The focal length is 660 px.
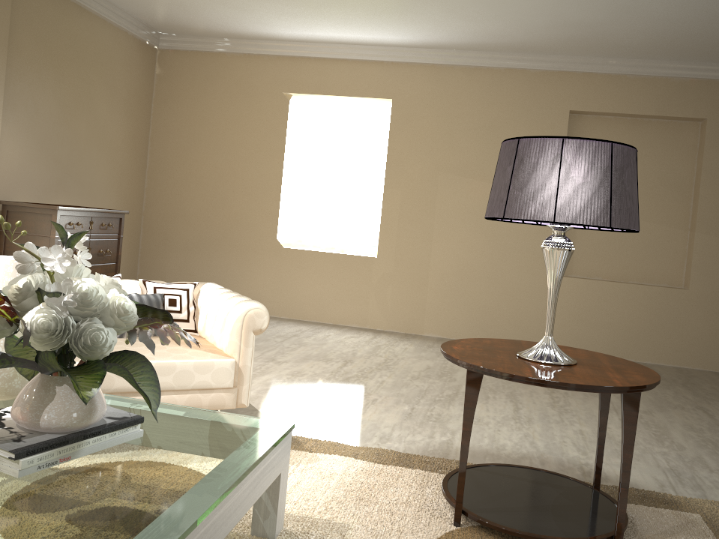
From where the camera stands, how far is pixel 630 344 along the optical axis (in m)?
5.26

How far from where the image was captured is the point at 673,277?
5311mm

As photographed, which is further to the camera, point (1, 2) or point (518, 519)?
point (1, 2)

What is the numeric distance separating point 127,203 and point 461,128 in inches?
115

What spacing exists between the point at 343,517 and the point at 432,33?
3.94m

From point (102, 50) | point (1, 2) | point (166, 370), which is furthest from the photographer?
point (102, 50)

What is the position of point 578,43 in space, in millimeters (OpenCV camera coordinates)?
(1633, -1682, 4862)

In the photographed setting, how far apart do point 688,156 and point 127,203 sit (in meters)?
4.66

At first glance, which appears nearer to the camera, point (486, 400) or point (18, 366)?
point (18, 366)

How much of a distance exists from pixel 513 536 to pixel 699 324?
388cm

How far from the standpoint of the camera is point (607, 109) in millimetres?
5198

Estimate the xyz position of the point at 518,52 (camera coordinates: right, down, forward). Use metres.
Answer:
(1.28, -1.75, 5.26)

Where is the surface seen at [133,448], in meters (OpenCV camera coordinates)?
(-2.36, 1.86, 7.03)

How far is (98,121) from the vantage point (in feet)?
16.9

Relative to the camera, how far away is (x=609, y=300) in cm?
527

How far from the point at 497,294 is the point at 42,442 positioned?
440 cm

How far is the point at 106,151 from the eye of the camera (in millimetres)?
5309

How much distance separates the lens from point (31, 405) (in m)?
1.47

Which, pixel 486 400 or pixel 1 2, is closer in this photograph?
pixel 486 400

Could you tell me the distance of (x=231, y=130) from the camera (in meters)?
5.79

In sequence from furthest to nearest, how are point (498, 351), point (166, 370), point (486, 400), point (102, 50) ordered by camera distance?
point (102, 50) → point (486, 400) → point (166, 370) → point (498, 351)

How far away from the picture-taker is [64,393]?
1485 millimetres

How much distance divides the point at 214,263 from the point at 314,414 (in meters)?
3.12
